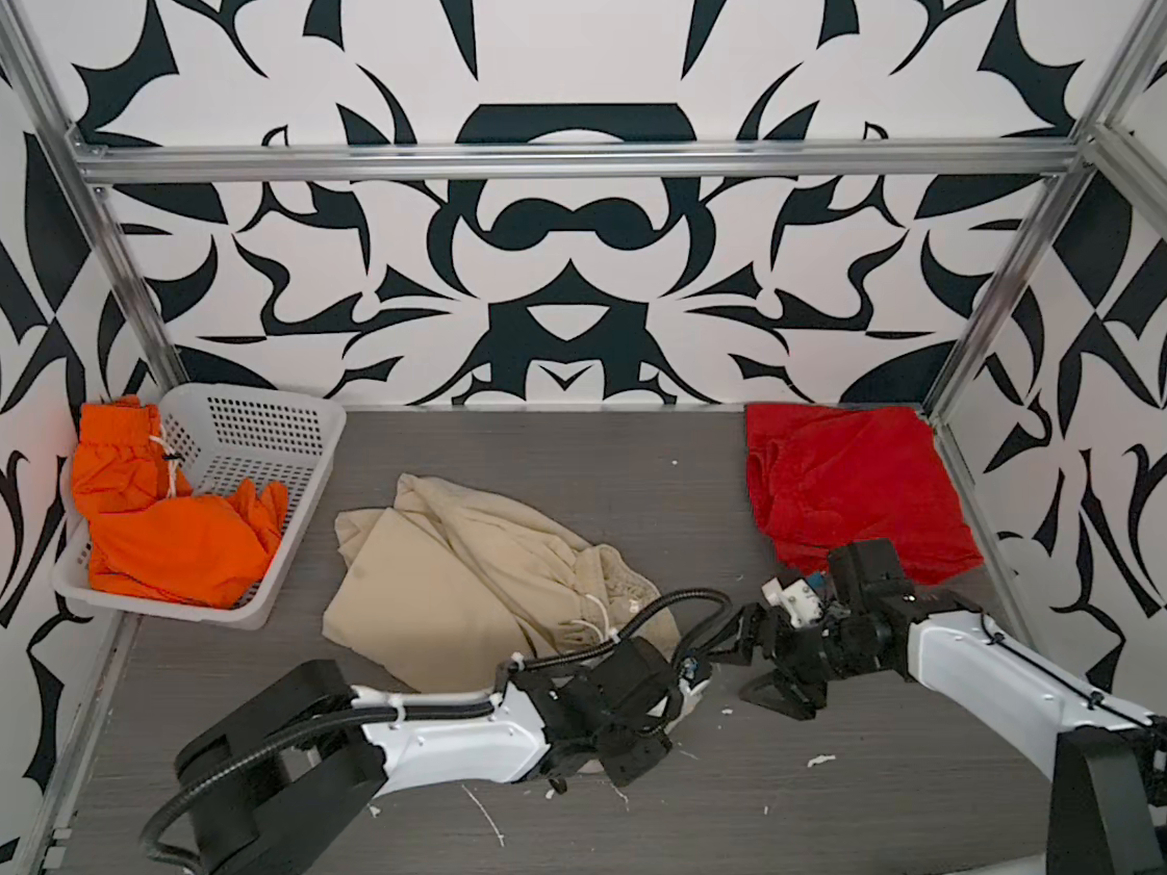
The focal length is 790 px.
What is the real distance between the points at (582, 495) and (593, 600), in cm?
18.7
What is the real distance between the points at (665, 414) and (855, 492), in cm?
31.6
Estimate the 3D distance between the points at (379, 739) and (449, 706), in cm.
9.1
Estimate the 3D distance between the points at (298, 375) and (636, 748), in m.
0.793
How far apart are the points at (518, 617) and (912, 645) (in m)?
0.461
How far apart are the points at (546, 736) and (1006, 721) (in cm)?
32.5
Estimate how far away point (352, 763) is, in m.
0.454
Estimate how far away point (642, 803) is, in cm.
85.7
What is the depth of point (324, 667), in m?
0.503
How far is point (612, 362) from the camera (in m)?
1.227
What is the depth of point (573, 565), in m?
0.999
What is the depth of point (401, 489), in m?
1.124
